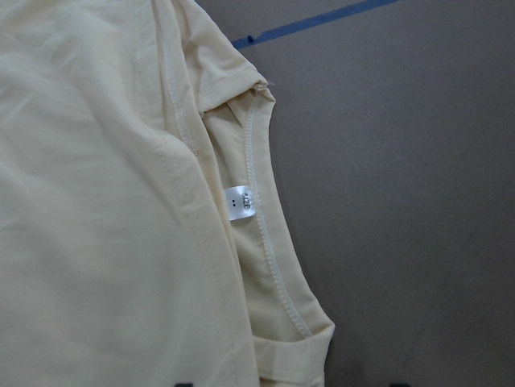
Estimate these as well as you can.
(1) the label @ x=238, y=197, width
Solution: 0.015 m
(2) Please tell me the depth of the label @ x=238, y=197 as seen from the camera.
1. 0.223 m 2. 0.108 m
Solution: 1
